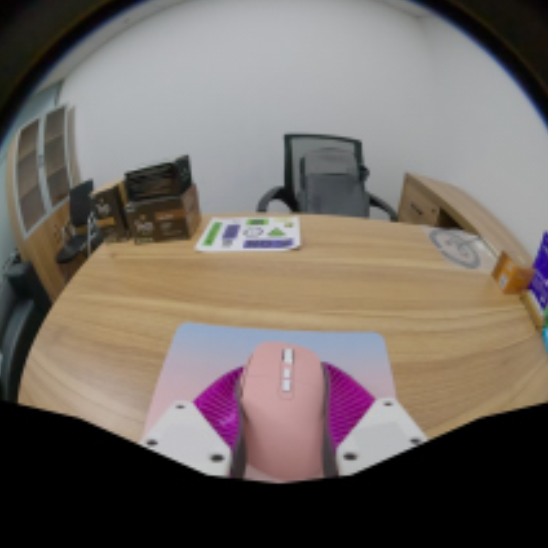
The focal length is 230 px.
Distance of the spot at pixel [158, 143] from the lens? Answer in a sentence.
The spot at pixel [158, 143] sits 139.5 cm from the camera.

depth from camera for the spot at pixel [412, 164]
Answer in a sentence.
The range from the camera to the spot at pixel [412, 164] is 131.8 cm.

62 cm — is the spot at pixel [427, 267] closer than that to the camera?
yes

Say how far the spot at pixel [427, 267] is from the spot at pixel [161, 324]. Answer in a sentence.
The distance from the spot at pixel [427, 267] to the spot at pixel [161, 324] is 46.5 cm.

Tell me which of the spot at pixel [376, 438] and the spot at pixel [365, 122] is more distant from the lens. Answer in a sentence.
Of the spot at pixel [376, 438] and the spot at pixel [365, 122], the camera is farther from the spot at pixel [365, 122].

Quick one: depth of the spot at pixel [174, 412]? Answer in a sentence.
The estimated depth of the spot at pixel [174, 412] from the camera is 8.5 cm.

